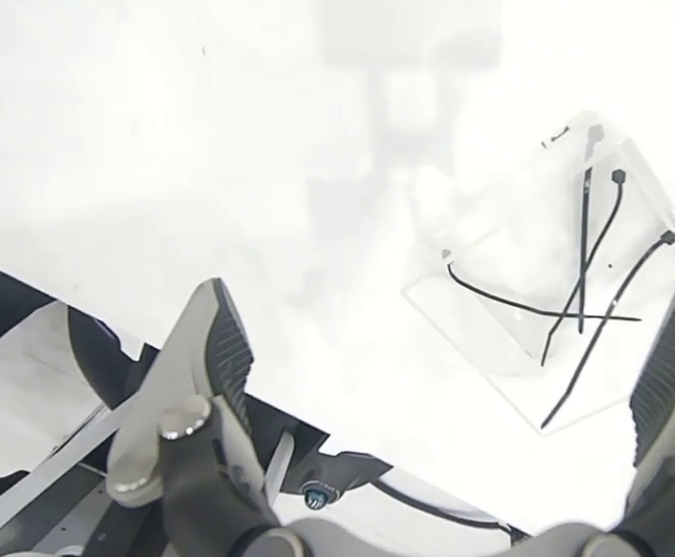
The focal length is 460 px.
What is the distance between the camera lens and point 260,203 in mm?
213

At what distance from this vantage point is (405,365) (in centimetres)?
23.7

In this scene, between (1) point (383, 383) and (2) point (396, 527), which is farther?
(2) point (396, 527)

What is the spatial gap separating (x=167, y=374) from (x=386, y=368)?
0.151 meters

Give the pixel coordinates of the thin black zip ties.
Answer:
(582, 275)

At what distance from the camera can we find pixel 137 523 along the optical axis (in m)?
0.091

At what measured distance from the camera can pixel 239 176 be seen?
20.9cm

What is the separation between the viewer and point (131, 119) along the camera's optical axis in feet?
0.692

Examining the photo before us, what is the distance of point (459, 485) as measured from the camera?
0.895ft

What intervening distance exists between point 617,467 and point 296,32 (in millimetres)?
268

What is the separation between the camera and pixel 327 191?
0.199 m

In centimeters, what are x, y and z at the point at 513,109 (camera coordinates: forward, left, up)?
(15.7, -6.6, 6.4)

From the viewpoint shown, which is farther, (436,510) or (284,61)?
(436,510)

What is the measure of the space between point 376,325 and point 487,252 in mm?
68

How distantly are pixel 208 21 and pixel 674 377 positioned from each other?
190 mm

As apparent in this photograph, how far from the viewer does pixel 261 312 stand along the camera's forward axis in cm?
24.6

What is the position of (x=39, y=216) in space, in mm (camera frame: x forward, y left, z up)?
(254, 134, 31)

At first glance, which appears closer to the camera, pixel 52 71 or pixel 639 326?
pixel 639 326
